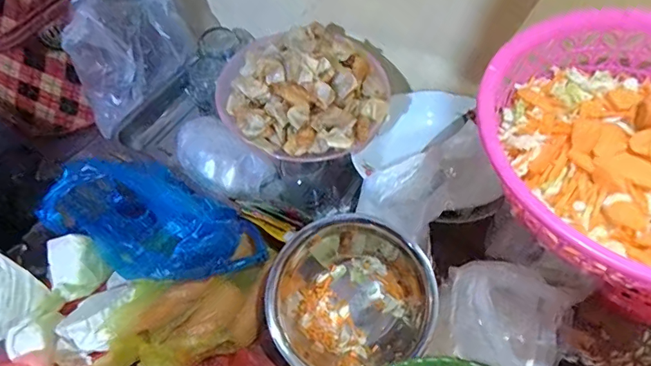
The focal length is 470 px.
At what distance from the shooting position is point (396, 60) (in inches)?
27.01

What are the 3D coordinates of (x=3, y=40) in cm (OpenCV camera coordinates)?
(-44.6, -19.8, 65.6)

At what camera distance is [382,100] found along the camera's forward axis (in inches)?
22.94

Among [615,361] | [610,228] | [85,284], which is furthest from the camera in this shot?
[85,284]

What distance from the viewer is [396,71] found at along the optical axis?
0.690 m

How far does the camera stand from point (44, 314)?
543mm

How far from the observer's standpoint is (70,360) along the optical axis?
530 mm

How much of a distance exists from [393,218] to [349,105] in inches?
5.73

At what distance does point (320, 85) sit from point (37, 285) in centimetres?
41.8

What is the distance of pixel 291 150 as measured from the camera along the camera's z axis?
55.6 cm

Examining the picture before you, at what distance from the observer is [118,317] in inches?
19.34

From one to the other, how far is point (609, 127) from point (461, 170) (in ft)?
0.607

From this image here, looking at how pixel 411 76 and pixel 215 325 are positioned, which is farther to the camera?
pixel 411 76

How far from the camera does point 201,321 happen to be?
0.522m

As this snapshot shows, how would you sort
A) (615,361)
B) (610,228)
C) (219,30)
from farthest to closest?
(219,30) > (615,361) > (610,228)

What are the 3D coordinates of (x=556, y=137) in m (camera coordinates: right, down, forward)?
(0.193, -0.038, 0.393)

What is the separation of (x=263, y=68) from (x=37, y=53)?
39.4cm

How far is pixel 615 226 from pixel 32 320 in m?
0.596

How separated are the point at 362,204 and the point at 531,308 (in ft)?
0.691

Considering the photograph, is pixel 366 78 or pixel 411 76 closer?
pixel 366 78

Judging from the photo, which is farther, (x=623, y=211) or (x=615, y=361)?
(x=615, y=361)

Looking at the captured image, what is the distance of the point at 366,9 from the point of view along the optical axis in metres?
0.661

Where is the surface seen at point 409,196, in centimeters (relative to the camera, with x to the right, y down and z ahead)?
(9.5, 1.5, 53.0)
